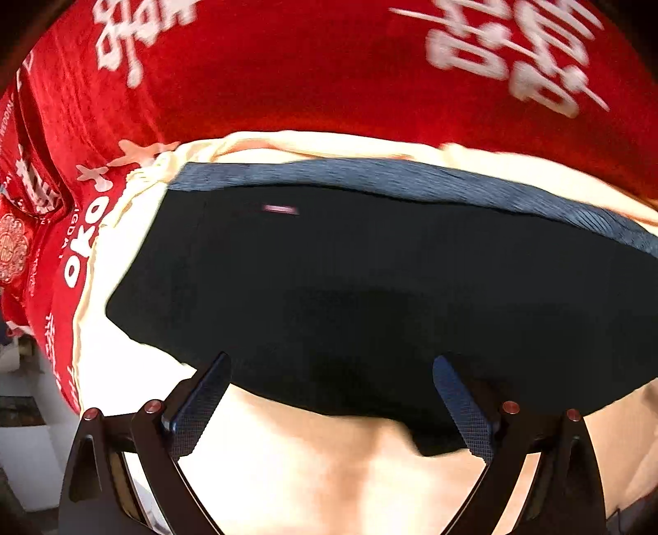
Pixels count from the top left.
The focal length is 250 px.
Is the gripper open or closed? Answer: The gripper is open, with its two fingers spread apart.
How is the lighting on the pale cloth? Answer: The pale cloth is brightly lit and looks washed out in places.
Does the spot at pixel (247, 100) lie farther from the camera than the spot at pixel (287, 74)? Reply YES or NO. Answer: YES
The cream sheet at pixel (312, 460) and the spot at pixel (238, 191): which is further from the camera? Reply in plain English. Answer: Of the cream sheet at pixel (312, 460) and the spot at pixel (238, 191), the one with the larger depth is the spot at pixel (238, 191).
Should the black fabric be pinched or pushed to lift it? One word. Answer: Pinched
